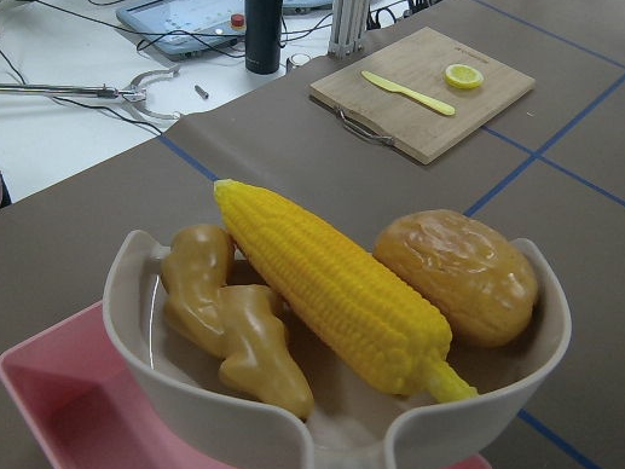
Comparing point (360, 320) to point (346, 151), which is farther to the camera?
point (346, 151)

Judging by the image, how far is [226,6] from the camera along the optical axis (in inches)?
49.27

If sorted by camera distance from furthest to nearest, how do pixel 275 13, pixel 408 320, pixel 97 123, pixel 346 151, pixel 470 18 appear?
pixel 470 18, pixel 275 13, pixel 97 123, pixel 346 151, pixel 408 320

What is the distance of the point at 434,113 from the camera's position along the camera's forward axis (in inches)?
34.67

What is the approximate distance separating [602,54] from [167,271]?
3.667 ft

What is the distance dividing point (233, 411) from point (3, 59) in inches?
45.09

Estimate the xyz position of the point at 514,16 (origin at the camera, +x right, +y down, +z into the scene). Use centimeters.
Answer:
(42.4, -45.8, 118.9)

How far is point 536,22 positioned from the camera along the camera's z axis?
117.5 centimetres

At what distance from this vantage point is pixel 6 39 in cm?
113.7

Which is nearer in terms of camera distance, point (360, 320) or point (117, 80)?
point (360, 320)

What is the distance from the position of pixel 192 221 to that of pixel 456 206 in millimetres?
349

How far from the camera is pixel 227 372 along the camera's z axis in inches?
8.91

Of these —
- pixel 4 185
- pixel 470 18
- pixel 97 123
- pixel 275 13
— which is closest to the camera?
pixel 4 185

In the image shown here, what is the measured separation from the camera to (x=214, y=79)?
1.10m

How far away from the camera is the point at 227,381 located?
22.7 cm

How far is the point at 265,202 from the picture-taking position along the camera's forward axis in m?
0.27

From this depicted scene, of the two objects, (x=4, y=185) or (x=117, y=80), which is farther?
(x=117, y=80)

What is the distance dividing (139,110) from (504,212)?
646 mm

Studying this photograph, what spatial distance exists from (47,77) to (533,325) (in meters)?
1.06

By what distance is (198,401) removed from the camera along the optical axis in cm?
17.3

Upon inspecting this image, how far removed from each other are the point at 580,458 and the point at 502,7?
3.249 feet

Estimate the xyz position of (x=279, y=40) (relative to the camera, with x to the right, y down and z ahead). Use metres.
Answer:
(-0.064, -0.378, 1.106)

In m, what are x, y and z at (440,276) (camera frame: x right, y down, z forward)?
(0.055, 0.018, 0.243)
